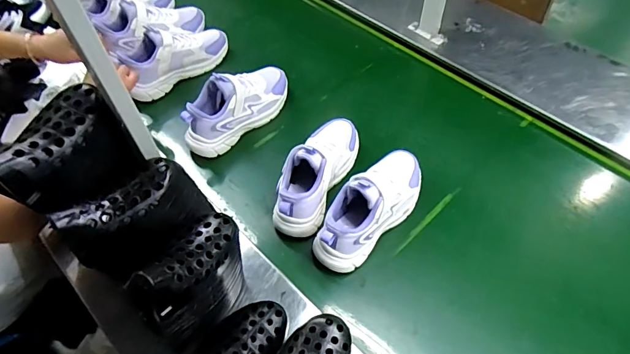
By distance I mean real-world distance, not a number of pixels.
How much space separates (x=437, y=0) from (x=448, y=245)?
525 mm

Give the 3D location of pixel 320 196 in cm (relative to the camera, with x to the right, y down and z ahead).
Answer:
(0.9, 3.1, 67.6)

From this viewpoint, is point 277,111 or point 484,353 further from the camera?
point 277,111

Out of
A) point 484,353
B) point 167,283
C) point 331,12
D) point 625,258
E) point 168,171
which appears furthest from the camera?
point 331,12

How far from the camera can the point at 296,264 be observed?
2.183 feet

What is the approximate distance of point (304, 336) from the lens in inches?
18.06

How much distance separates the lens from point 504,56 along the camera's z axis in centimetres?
89.4

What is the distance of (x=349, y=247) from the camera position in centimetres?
61.7

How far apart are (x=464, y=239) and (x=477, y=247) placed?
2.4 cm

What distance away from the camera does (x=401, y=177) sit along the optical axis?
687 millimetres

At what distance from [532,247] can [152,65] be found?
2.540ft

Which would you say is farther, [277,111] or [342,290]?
[277,111]

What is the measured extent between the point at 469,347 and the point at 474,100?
49.3cm

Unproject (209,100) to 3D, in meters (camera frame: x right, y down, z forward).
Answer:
(-0.199, -0.143, 0.789)

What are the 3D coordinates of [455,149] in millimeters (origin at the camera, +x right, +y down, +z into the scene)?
(271, -54, 812)

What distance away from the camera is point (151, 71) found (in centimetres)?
85.1

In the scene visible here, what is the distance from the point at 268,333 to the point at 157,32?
63.4 centimetres

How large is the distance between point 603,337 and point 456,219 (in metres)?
0.26

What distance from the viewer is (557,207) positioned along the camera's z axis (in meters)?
0.70

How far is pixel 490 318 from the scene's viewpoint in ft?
1.99

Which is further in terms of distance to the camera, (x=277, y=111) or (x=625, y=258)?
(x=277, y=111)

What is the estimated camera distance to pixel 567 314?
1.972 feet

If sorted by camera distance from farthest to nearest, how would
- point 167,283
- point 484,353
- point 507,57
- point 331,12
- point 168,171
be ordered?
point 331,12, point 507,57, point 484,353, point 168,171, point 167,283
